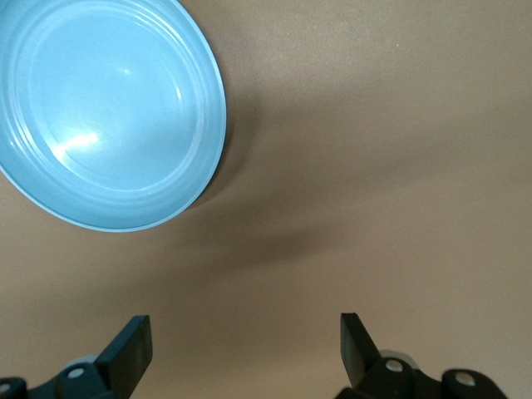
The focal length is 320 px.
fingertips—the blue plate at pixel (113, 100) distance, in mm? 201
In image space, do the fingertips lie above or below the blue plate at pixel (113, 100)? below
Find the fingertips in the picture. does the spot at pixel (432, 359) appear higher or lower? lower
